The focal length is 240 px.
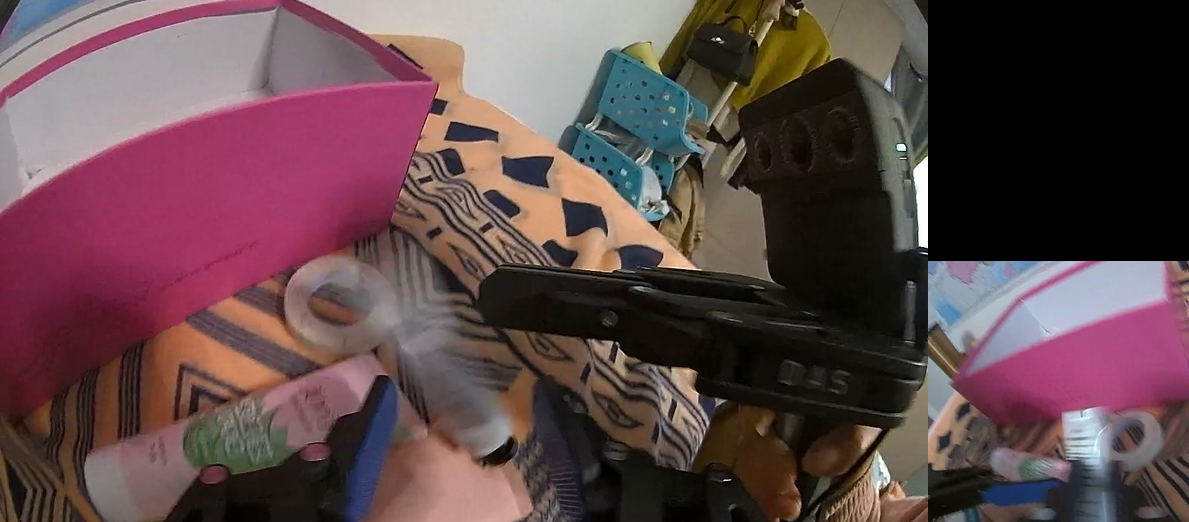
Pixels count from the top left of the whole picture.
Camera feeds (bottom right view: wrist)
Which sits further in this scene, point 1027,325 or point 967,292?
point 967,292

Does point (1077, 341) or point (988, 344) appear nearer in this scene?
point (1077, 341)

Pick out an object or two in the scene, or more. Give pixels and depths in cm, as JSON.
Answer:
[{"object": "blurred grey-white tube", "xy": [1094, 482], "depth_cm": 11.2}]

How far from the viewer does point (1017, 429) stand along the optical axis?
33.0 cm

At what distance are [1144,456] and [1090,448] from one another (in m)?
0.078

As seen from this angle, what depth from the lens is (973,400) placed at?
0.321m

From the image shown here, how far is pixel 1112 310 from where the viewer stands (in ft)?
1.336

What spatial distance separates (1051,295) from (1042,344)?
0.265m

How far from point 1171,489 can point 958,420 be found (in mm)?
463

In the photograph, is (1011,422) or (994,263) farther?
(994,263)

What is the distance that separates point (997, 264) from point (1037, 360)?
15.40 inches

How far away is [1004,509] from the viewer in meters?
0.200

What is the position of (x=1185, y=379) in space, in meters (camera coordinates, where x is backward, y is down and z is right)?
(-0.178, -0.012, 0.105)

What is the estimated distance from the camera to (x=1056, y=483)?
156 millimetres

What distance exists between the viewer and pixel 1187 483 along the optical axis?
144 millimetres

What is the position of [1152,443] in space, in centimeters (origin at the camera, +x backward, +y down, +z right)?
(-18.2, 4.2, 7.7)

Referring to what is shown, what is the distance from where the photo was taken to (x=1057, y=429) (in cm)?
28.0

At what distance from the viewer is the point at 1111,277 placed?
0.359 meters
